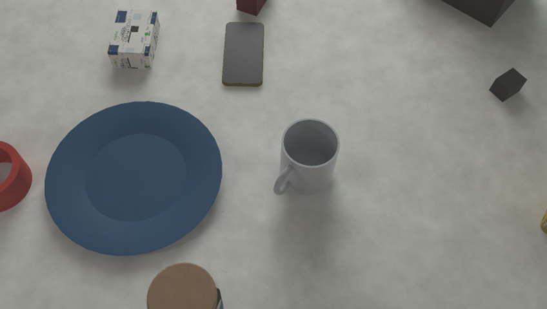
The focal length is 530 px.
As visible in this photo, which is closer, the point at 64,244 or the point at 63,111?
the point at 64,244

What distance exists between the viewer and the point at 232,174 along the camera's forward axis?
2.686ft

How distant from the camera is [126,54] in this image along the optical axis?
88.9cm

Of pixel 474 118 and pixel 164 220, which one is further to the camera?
pixel 474 118

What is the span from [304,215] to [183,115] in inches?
10.14

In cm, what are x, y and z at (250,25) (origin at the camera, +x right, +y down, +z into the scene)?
(-4.2, -23.8, 96.8)

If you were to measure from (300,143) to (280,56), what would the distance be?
19.9cm

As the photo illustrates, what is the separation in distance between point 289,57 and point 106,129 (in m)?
0.34

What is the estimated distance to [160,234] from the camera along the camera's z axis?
754 mm

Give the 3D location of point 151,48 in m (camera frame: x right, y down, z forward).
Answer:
(-0.211, -0.184, 0.914)

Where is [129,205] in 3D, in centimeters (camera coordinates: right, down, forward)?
(-21.5, 7.6, 78.5)

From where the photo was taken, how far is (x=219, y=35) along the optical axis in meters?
0.96

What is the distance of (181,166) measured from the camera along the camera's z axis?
820mm

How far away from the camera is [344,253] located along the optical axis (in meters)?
0.76

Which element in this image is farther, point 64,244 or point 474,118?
point 474,118

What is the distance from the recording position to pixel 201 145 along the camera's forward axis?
83.0cm

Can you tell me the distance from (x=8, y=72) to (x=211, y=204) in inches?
17.63

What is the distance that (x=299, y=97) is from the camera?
0.90 meters

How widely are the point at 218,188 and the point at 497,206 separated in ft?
1.39

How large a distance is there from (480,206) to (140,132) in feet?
1.79

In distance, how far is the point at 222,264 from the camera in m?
0.74
